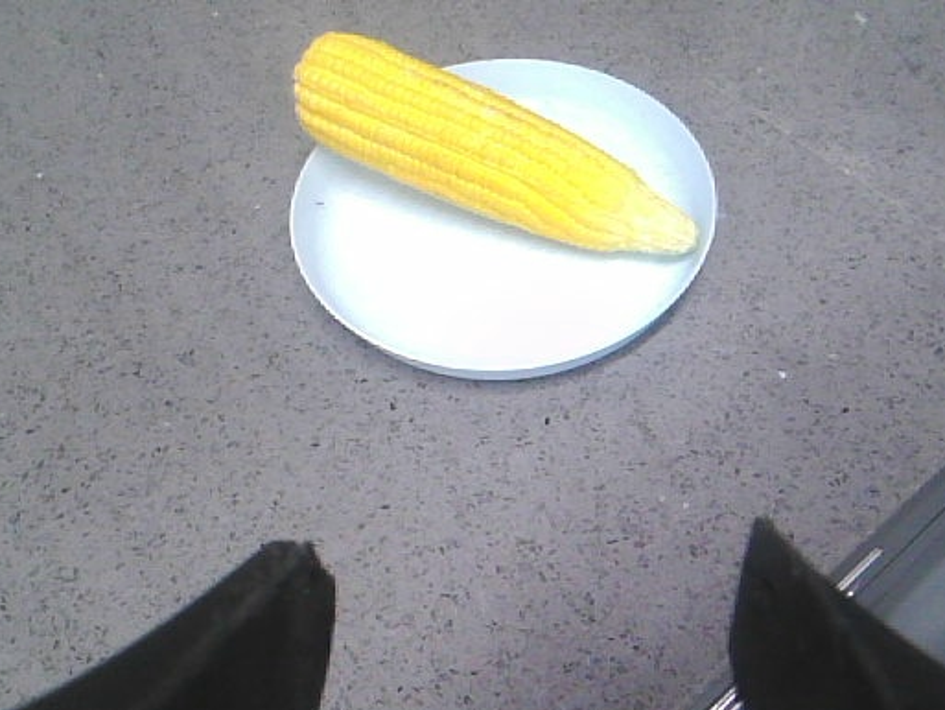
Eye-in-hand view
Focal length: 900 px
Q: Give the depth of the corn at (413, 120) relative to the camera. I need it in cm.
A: That's 37 centimeters.
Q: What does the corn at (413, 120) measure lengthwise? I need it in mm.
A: I'd put the corn at (413, 120) at 182 millimeters.
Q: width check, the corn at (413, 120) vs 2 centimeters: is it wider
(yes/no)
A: Yes
